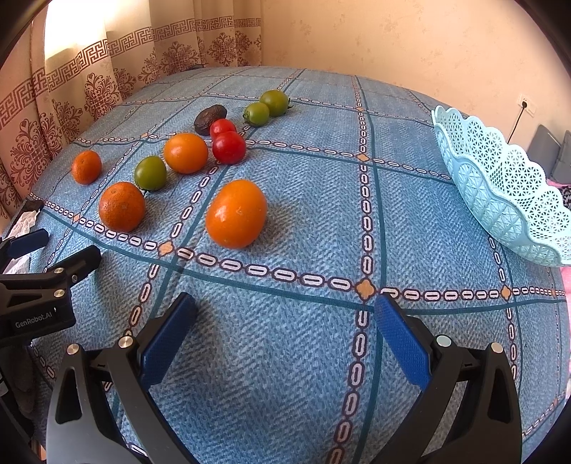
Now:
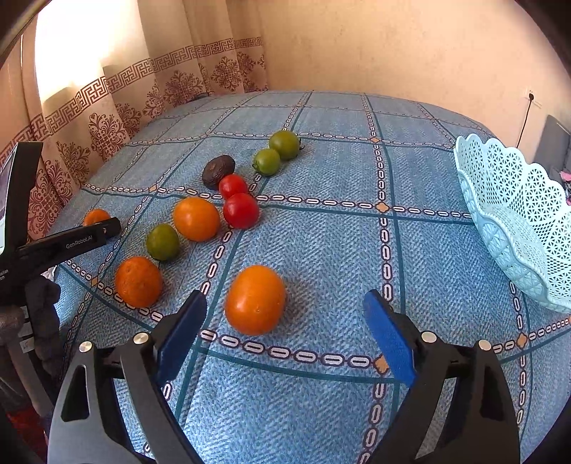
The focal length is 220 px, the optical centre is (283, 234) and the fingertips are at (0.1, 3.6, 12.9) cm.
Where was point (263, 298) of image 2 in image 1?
[245, 203]
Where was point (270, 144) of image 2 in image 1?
[260, 100]
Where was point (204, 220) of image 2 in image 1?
[192, 153]
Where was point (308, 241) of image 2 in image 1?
[291, 176]
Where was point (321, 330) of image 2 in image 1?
[300, 250]
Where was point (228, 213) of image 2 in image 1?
[217, 148]
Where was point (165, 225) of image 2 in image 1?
[154, 157]
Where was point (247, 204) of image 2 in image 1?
[236, 141]
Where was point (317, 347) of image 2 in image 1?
[296, 266]
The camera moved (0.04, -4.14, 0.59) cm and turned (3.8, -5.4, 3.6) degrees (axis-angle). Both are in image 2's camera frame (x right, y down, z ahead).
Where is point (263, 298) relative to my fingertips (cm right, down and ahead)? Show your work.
Match in image 1: (245, 203)
Lens distortion: small
Without the rotation = (245, 203) rotated by (-3.8, 5.4, -3.6) degrees = (265, 220)
Shift in y = 220 - 298 = -78 px
Pixels from centre = 220 - 234 = -14 px
Depth = (focal length × move down - pixels from centre × move ahead) / shift = (220 × (-4.14) - (-14) × 0.59) / (-78) = (-910.8 - (-8.26)) / (-78) = -902.54 / (-78) = 11.6 cm
Right of the camera = (x - centre x) × depth / focal length = (263 - 283) × 11.6 / 220 = -1.1 cm
Down from the camera = (y - centre y) × depth / focal length = (298 - 234) × 11.6 / 220 = 3.4 cm
Offset = (right, down, depth) - fingertips = (-1.1, 3.4, 11.6) - (0.1, 3.6, 12.9) = (-1.2, -0.2, -1.3) cm
Between the fingers? yes
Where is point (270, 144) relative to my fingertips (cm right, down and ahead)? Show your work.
Match in image 1: (260, 100)
Lens distortion: too large to triangulate
Depth by eye ≈ 23.2 cm
Right of the camera ≈ -1.4 cm
Down from the camera ≈ -10.1 cm
Offset = (right, down, depth) - fingertips = (-1.4, -10.1, 23.2) - (0.1, 3.6, 12.9) = (-1.5, -13.7, 10.3) cm
Between the fingers? no
